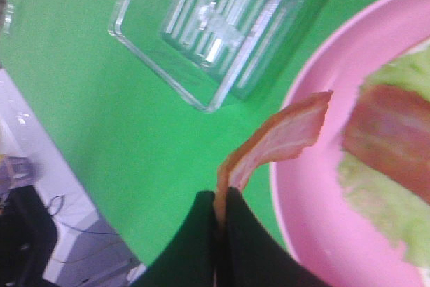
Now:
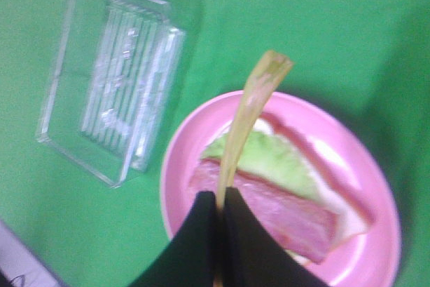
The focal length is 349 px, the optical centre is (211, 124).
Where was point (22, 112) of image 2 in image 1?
[91, 0]
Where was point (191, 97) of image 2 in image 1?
out of view
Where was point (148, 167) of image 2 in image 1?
[252, 93]
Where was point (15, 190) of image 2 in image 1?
[71, 98]
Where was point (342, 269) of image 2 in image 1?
out of view
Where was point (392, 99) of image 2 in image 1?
out of view
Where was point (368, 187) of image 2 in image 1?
out of view
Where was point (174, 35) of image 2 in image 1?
out of view
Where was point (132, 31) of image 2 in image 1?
out of view
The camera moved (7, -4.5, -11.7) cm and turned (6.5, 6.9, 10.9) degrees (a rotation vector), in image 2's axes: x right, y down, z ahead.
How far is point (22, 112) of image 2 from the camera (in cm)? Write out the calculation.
Match in image 1: (91, 0)
Lens distortion: small
Corrected for the turn = (91, 0) rotated by (-6.5, -6.9, -10.9) degrees = (28, 67)
Disparity in y = 67 − 112 = -45 px
Pixels from centre = 67 − 124 = -57 px
Depth = (focal length × move down − pixels from centre × move ahead) ÷ disparity = (349 × (-4.5) − (-57) × (-11.7)) ÷ (-45) = (-1570.5 − 666.9) ÷ (-45) = -2237.4 ÷ (-45) = 49.7 cm
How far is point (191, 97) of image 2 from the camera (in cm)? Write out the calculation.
Match in image 1: out of view, so can't triangulate
Depth by eye ≈ 36.0 cm
